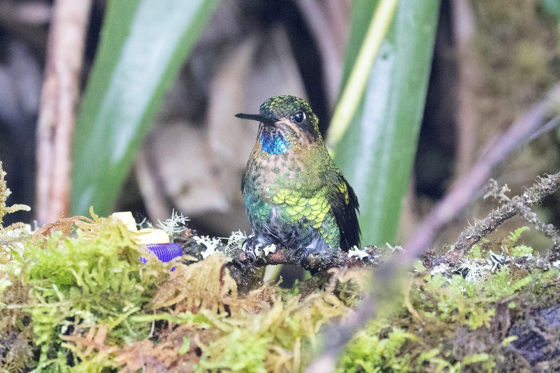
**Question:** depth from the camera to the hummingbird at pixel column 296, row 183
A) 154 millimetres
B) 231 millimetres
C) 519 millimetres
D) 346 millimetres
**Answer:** D

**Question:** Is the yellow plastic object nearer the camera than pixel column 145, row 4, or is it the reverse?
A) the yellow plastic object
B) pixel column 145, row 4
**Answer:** A

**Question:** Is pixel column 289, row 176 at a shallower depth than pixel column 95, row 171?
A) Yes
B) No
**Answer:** A

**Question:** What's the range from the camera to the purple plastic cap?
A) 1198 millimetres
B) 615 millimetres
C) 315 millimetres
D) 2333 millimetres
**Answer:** C

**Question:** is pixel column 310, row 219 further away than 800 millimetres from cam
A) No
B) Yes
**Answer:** A

